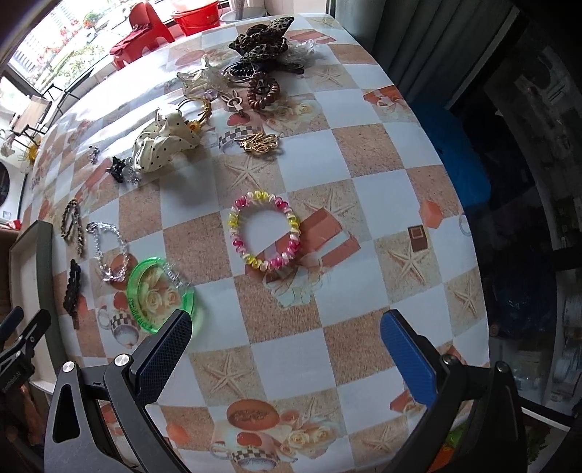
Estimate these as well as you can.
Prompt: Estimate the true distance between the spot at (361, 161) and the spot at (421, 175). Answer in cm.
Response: 7.3 cm

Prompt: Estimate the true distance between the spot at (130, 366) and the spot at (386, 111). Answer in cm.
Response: 32.7 cm

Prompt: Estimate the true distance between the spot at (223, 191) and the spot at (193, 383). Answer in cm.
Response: 19.7 cm

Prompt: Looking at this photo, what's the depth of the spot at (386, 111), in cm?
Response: 21.9 cm

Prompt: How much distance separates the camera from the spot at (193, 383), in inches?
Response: 7.2 in

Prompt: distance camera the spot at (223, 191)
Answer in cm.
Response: 21.0 cm

